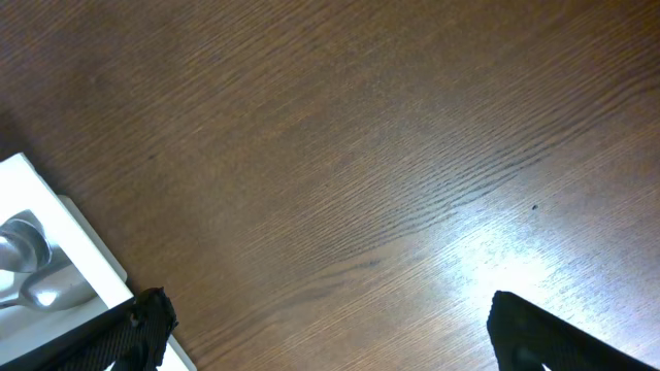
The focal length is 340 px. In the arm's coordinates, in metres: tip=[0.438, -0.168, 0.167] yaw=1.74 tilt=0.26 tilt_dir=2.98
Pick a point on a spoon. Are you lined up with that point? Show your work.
Spoon: at (56, 289)
Spot straight below the gripper: (308, 189)
Gap right in the image ≈ -0.190 m
Gap up in the image ≈ -0.071 m
Image right, in the arm's axes = (cos(yaw), sin(yaw)) = (cos(1.74), sin(1.74)) = (-0.168, 0.986)
Image up, in the arm's axes = (-sin(yaw), cos(yaw)) = (-0.986, -0.168)
Move = gap right × image right + gap up × image up = -0.190 × (-0.168, 0.986) + (-0.071) × (-0.986, -0.168) = (0.102, -0.175) m
New position = tip + move = (0.438, -0.168) + (0.102, -0.175) = (0.540, -0.343) m
Distance to move = √(0.102² + (-0.175)²) = 0.203 m
Lined up (within 0.02 m)? 0.203 ≥ 0.02, so no
